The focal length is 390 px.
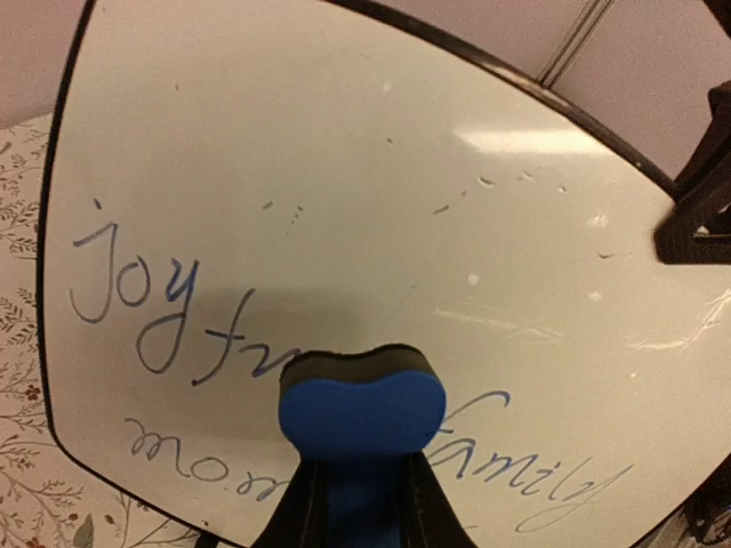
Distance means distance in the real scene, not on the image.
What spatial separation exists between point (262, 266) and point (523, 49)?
2.265 feet

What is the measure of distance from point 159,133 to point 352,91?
0.226 ft

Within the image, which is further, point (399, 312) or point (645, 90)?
point (645, 90)

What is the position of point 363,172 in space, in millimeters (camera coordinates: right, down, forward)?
(0, -30, 119)

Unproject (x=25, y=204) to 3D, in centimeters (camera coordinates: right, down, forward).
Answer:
(-34.0, -6.5, 28.9)

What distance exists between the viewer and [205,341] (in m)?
0.147

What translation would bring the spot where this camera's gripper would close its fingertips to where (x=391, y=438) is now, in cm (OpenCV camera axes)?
(0.6, -1.4, -1.2)

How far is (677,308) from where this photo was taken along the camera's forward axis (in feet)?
0.418

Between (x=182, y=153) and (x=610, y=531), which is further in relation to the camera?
(x=610, y=531)

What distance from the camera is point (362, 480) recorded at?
0.082 meters

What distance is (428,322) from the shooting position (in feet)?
0.445

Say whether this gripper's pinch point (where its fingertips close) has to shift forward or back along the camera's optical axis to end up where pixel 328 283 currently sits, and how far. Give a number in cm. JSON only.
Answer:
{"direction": "forward", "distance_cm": 4.0}

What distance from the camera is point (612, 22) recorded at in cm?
51.3

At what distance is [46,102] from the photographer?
1.099 ft

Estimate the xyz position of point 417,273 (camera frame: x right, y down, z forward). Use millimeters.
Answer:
(18, 1, 129)

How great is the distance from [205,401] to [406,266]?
0.109m

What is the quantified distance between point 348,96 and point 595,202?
8.8 cm

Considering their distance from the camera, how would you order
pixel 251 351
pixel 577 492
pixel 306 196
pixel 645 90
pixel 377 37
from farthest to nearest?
1. pixel 645 90
2. pixel 577 492
3. pixel 251 351
4. pixel 306 196
5. pixel 377 37

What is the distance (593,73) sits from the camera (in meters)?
0.588

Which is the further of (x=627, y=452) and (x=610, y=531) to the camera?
(x=610, y=531)

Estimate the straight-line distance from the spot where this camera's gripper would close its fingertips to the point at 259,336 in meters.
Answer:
0.069

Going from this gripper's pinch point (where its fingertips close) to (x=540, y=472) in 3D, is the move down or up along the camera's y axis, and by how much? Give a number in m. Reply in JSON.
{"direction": "down", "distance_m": 0.049}

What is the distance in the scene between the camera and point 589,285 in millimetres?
126

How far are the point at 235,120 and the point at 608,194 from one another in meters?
0.126

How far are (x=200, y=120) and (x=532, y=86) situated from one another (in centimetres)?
10.8

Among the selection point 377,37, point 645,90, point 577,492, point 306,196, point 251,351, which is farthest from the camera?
point 645,90

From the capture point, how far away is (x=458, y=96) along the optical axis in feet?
0.352
